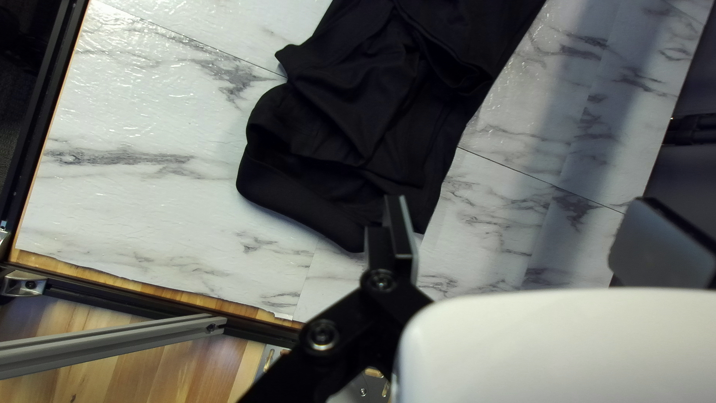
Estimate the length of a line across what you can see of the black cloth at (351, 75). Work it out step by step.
True span ≈ 23.4 cm
Edge pixels: (290, 44), (461, 133)
Span in the image = √((461 − 290)² + (133 − 44)²) = 193 px
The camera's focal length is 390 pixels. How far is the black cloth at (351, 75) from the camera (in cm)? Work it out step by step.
Depth = focal length × true span / span in the image = 390 × 23.4 / 193 = 47.3 cm
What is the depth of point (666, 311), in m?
0.073
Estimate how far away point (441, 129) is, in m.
0.495
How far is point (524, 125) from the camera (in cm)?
54.3
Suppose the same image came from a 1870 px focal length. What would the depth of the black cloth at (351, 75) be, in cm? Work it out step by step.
Depth = focal length × true span / span in the image = 1870 × 23.4 / 193 = 226.7 cm
